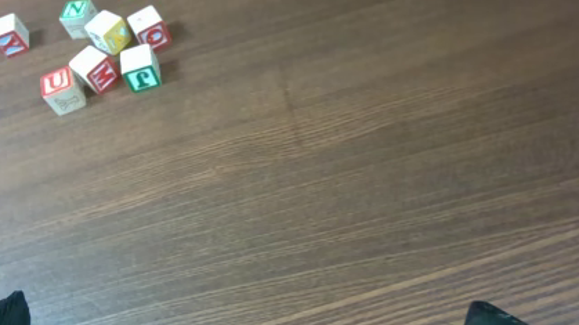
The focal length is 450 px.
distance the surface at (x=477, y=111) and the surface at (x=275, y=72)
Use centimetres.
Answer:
17.4 cm
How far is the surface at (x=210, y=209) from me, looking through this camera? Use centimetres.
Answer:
35.2 cm
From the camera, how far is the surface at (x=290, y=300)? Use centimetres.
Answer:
31.0 cm
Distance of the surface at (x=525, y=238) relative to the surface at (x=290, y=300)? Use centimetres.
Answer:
16.3 cm
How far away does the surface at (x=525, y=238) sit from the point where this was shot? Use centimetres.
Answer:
31.5 cm
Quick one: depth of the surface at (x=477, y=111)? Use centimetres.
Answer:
37.2 cm
